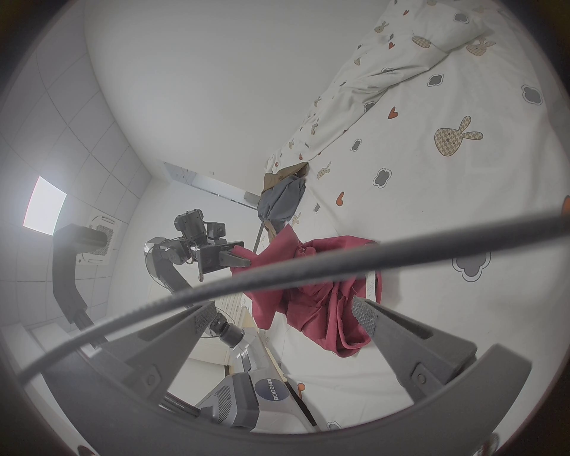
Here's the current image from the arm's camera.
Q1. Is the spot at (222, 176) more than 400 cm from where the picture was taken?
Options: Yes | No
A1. No

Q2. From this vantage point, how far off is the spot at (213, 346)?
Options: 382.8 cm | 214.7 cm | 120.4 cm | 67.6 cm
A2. 214.7 cm

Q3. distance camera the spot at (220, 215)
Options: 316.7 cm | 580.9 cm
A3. 316.7 cm

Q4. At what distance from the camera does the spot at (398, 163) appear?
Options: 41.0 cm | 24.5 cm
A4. 24.5 cm

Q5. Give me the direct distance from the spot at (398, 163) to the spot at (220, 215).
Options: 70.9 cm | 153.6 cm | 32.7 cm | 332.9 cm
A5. 332.9 cm

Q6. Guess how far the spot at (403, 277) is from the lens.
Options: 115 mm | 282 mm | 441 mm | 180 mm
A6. 180 mm

